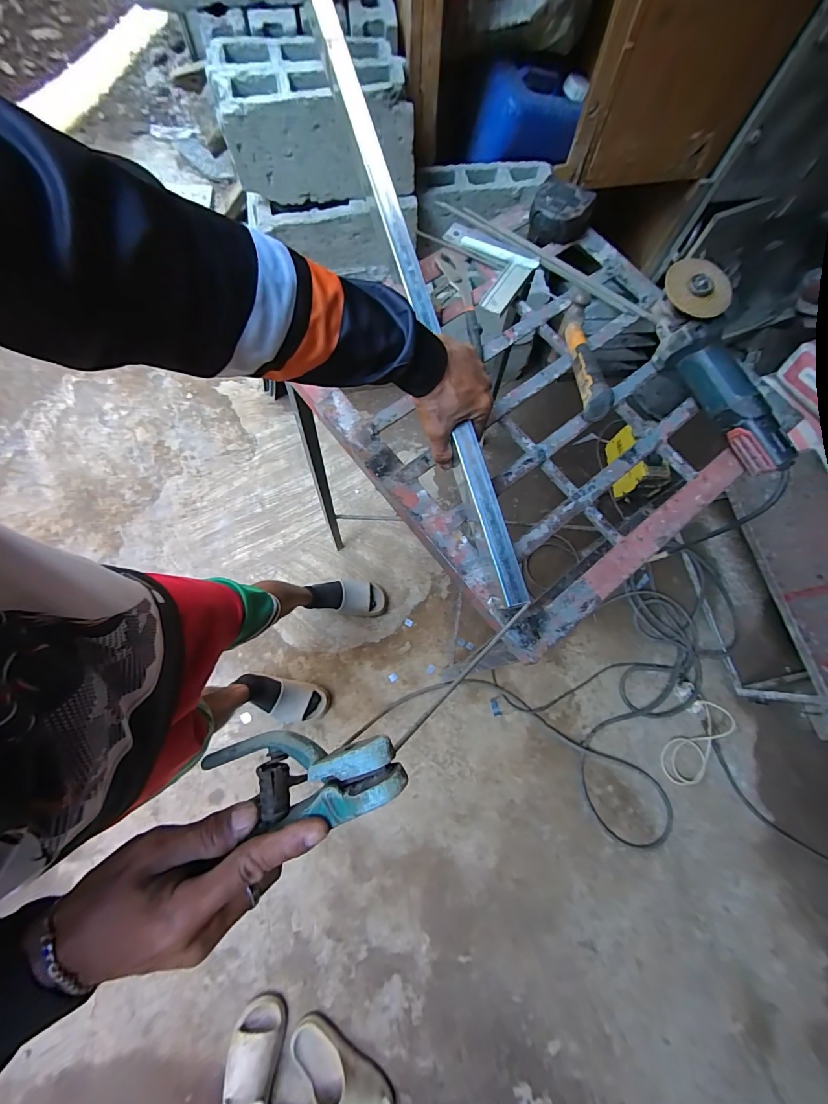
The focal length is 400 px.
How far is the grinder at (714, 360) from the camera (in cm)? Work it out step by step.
Opposite edges: (673, 263), (755, 475)
Actual size ~ 29.3 cm
Size in pixels = sqrt((755 - 673)**2 + (475 - 263)**2) = 227 px
Depth = focal length * actual size / size in pixels = 400 * 29.3 / 227 = 51.6 cm
